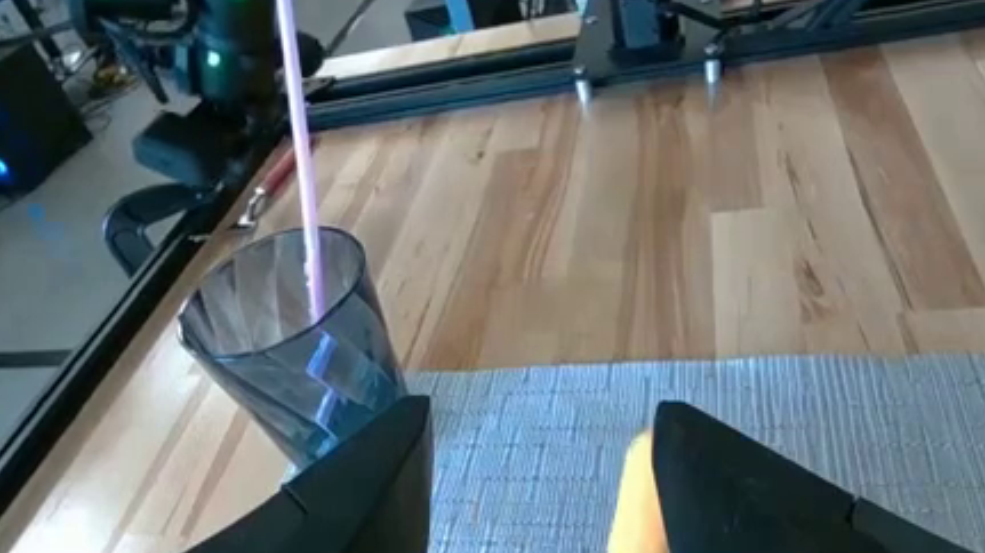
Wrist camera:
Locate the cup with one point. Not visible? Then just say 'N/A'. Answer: (298, 339)
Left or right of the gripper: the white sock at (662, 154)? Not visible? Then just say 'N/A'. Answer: N/A
